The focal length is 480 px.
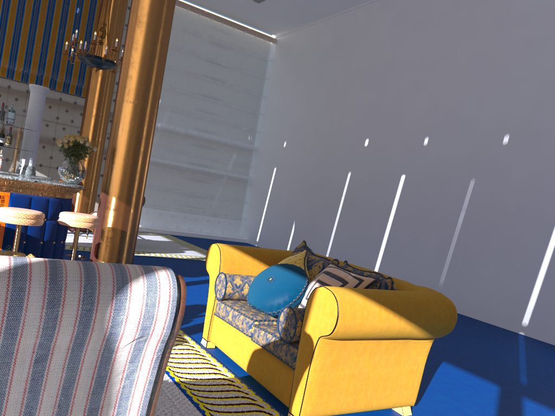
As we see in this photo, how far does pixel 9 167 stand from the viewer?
594cm

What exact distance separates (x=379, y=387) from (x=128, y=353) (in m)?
2.00

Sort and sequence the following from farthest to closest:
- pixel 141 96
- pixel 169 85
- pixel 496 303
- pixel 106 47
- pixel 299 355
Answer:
pixel 169 85 → pixel 106 47 → pixel 496 303 → pixel 141 96 → pixel 299 355

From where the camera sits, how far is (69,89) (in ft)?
35.5

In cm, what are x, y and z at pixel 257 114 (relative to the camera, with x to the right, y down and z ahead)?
(-84, -276, 1340)

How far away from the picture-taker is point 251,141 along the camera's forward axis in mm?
13384

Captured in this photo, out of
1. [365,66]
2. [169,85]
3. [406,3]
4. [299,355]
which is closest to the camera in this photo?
[299,355]

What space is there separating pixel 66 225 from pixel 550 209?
610 centimetres

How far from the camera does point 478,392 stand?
12.7ft

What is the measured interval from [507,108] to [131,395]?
289 inches

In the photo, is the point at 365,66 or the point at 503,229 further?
the point at 365,66

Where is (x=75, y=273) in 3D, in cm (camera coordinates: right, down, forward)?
(-57, 16, 128)

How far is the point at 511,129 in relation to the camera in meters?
7.24

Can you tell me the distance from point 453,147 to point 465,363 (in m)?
4.35

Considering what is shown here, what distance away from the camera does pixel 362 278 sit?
3.16 metres

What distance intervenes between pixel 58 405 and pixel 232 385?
193 centimetres

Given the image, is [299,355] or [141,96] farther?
[141,96]

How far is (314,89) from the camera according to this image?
1165 cm

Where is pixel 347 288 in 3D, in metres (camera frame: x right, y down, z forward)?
(0.34, 0.43, 2.71)

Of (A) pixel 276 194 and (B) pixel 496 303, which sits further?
(A) pixel 276 194

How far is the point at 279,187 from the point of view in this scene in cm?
1237

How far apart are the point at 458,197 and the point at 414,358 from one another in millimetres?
5287

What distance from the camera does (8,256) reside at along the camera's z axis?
1.25 metres
